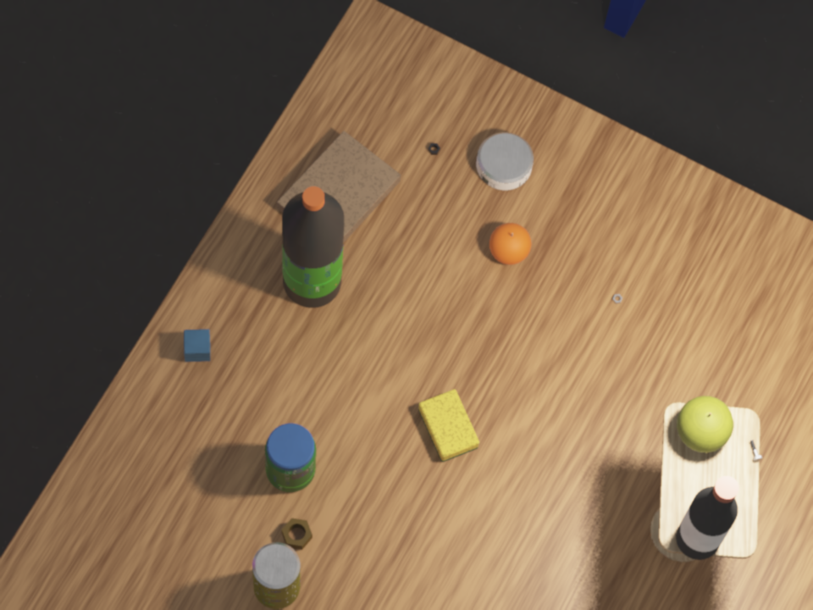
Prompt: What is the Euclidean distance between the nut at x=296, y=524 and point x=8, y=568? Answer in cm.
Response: around 41 cm

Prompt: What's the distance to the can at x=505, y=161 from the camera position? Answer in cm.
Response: around 365 cm

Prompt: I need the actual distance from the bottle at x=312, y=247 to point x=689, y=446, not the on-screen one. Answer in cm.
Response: around 60 cm

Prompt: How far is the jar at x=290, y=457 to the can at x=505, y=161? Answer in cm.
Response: around 60 cm

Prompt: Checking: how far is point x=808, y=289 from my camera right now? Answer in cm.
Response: around 364 cm

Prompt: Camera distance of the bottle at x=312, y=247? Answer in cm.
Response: around 337 cm

